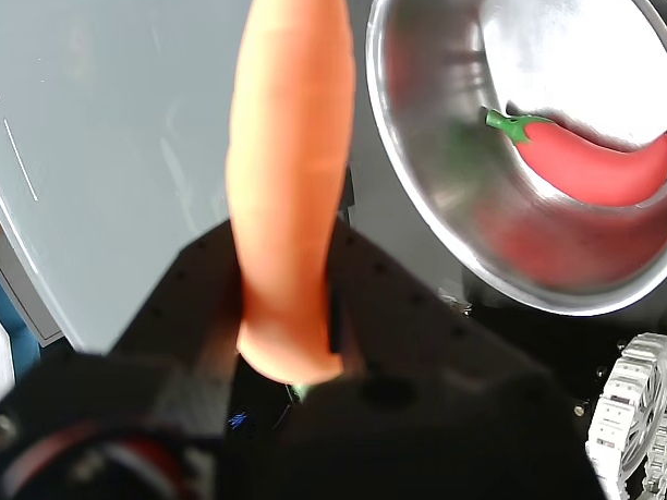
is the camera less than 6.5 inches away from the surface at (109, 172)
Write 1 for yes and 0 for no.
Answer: 0
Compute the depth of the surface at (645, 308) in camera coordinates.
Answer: It's 11.0 inches away.
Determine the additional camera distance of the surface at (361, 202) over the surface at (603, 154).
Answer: The surface at (361, 202) is 12.5 inches farther back.
